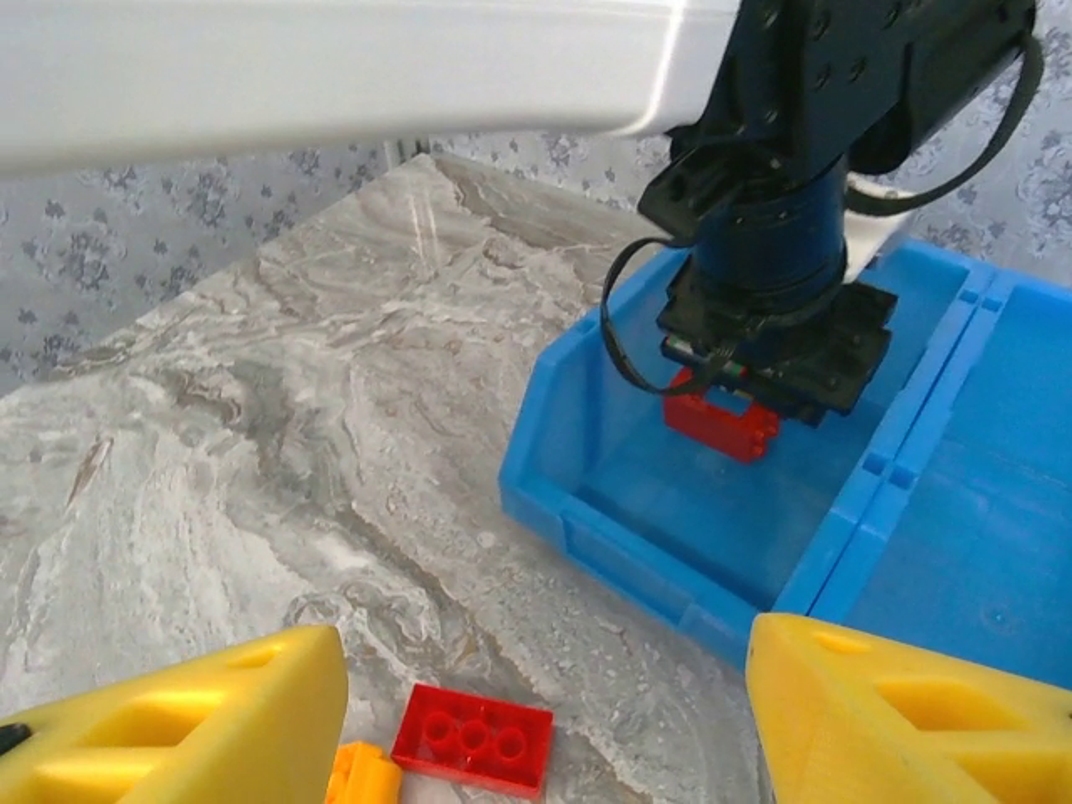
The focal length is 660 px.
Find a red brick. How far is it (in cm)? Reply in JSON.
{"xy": [474, 737], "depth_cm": 27.8}
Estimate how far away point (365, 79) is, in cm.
11.0
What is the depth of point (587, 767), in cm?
28.6
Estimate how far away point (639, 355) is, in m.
0.36
